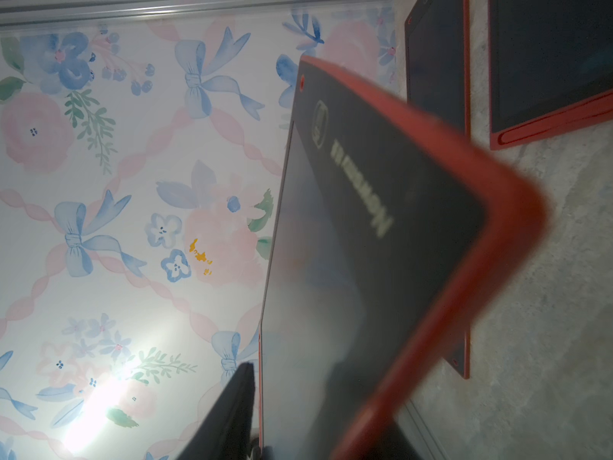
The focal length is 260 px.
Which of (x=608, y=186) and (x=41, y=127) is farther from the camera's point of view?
(x=41, y=127)

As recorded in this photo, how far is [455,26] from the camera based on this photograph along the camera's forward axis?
10.59 inches

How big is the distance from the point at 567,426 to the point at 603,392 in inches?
1.77

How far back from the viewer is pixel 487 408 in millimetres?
264

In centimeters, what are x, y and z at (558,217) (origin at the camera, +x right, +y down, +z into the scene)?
(17.6, -0.8, 18.2)

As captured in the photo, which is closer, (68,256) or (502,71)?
(502,71)

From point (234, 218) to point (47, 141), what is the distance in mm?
385

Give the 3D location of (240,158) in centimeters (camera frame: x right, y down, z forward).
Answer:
(-13.2, -13.3, 51.2)

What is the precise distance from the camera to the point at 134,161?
1.673ft

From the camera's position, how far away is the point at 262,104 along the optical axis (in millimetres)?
503

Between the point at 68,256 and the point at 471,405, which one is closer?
the point at 471,405

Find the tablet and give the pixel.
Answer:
(367, 259)

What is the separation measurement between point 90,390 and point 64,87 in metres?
0.581

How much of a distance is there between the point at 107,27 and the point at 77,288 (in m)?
0.483

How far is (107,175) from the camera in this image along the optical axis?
510 mm

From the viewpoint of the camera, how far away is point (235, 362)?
21.96 inches

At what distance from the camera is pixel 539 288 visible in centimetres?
20.0

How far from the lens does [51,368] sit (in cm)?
53.6
